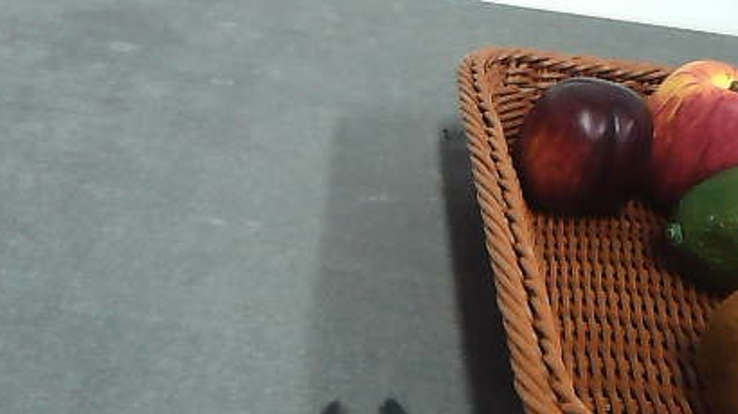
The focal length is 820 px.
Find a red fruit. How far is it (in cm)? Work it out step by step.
Pixel: (585, 134)
Edge pixels: (583, 78), (583, 213)
Apparent size = 213 − 78 = 135 px
Physical size ≈ 6.3 cm
Depth = focal length × physical size ÷ apparent size = 820 × 6.3 ÷ 135 = 38.3 cm
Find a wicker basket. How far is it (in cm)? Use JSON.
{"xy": [605, 326], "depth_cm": 32.6}
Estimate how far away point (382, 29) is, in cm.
61.3
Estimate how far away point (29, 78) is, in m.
0.462
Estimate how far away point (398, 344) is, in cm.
31.2
